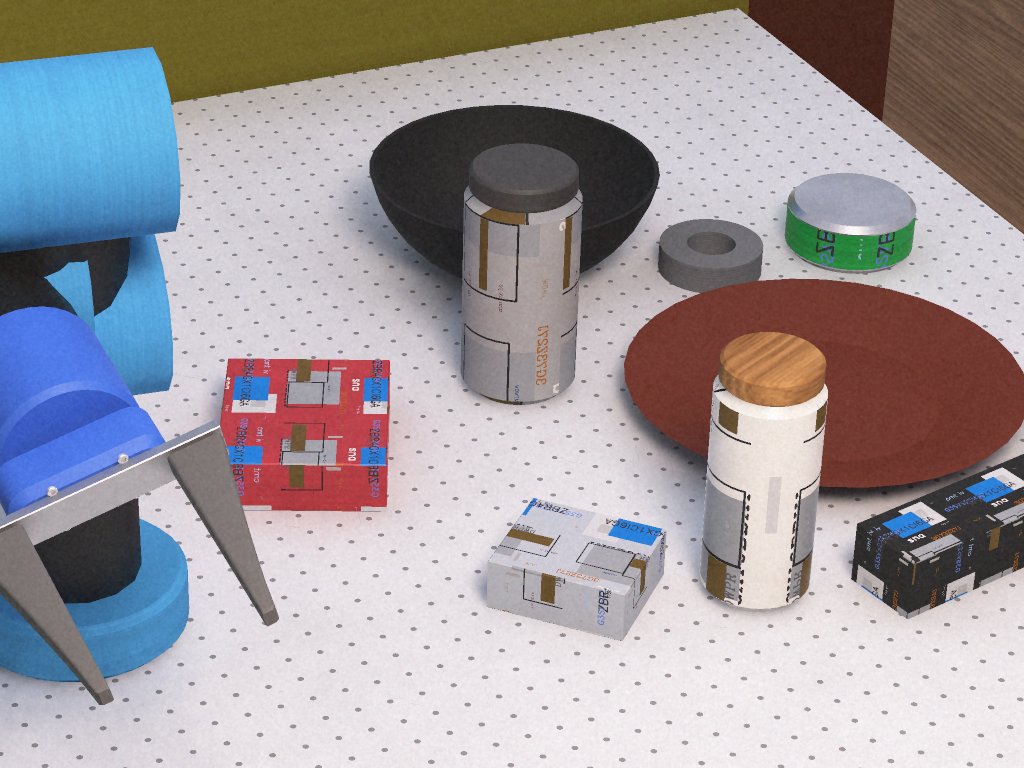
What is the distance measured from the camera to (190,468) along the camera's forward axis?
1.25 m

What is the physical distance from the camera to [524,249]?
5.446 ft

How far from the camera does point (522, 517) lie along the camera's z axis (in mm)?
1562

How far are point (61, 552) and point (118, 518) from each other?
3.4cm

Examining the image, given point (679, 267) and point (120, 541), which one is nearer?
point (120, 541)

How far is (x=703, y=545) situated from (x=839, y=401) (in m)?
0.22

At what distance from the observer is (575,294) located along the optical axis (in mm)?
1701

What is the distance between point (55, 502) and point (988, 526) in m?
0.55

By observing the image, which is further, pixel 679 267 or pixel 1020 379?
pixel 679 267

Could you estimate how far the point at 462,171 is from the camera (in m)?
1.92

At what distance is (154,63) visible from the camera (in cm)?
132.4

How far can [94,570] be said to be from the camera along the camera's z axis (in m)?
1.47

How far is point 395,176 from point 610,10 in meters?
0.38

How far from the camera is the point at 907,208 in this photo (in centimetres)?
187.9

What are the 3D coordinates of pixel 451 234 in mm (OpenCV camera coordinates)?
(-38, -93, 1777)

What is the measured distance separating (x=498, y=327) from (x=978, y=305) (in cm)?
34.5

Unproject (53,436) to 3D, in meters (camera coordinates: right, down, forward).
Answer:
(-0.205, 0.023, 1.273)

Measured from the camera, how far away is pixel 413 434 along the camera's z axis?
5.546 feet

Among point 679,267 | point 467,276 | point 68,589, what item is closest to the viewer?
point 68,589

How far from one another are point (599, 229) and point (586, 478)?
199 millimetres

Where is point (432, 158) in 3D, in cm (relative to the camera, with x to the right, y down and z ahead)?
(-5.3, -15.1, 191.1)

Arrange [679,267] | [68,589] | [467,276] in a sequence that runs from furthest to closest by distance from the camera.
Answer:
1. [679,267]
2. [467,276]
3. [68,589]

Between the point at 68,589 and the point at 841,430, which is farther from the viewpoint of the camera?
the point at 841,430
